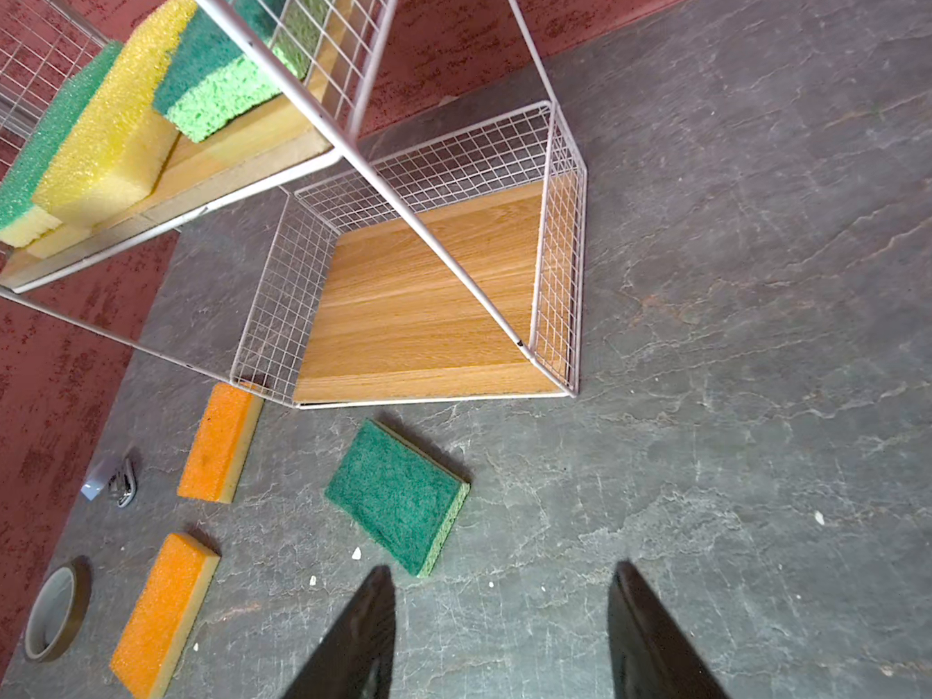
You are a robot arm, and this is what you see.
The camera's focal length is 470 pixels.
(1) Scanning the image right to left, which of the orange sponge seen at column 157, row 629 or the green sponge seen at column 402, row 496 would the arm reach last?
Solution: The orange sponge.
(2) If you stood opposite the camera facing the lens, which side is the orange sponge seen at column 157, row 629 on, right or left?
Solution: Right.
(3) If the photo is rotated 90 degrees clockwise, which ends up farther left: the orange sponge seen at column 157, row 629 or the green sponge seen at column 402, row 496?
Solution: The orange sponge.
